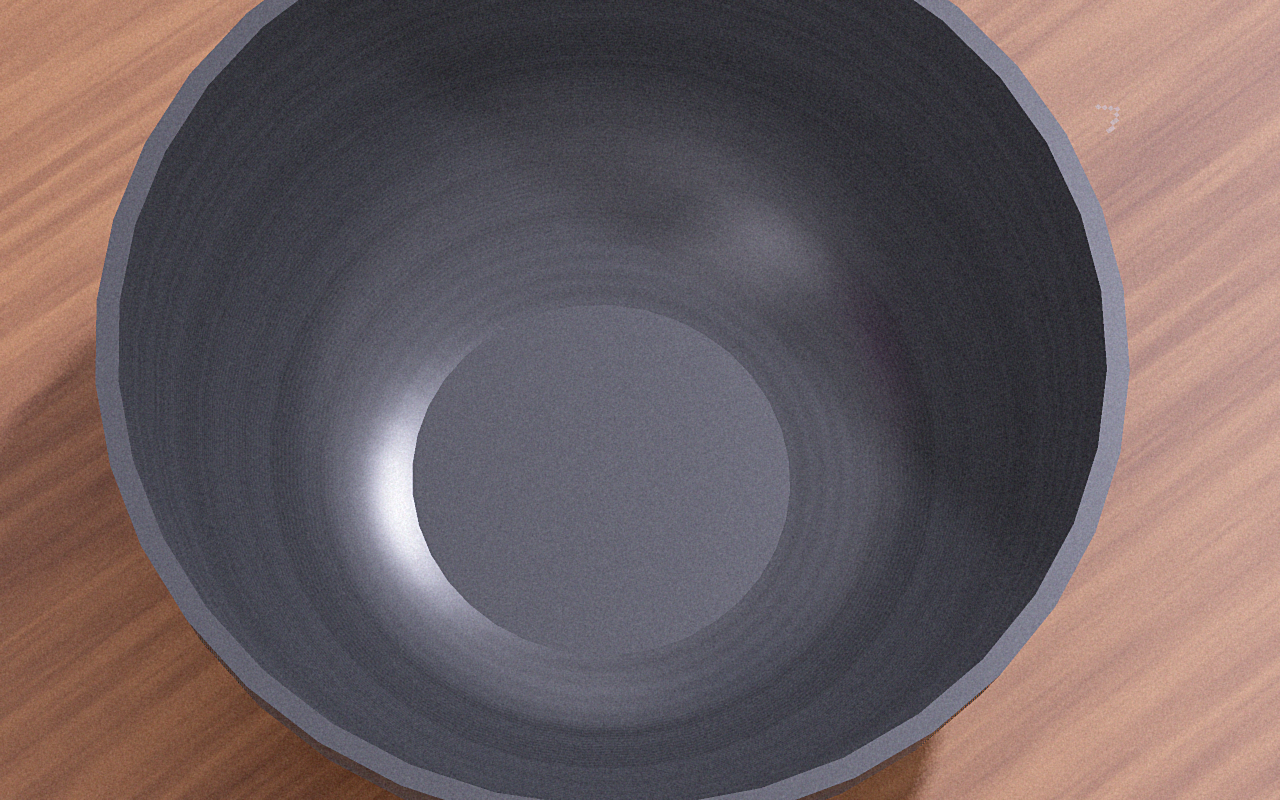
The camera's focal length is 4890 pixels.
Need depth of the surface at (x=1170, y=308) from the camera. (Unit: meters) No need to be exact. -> roughly 0.70 metres
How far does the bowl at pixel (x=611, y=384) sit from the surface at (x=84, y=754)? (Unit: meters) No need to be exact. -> roughly 0.09 metres
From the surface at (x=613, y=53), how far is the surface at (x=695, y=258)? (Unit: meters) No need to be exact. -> roughly 0.03 metres
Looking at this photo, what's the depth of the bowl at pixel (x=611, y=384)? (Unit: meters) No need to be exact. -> roughly 0.69 metres
